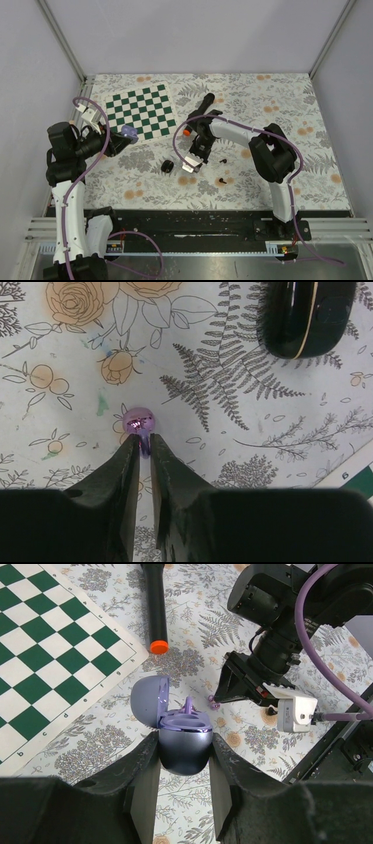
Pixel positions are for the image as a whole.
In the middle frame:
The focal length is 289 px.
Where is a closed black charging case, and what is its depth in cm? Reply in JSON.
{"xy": [308, 303], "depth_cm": 13.6}
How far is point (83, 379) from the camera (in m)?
0.152
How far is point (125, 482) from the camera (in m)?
0.088
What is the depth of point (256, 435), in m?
0.192
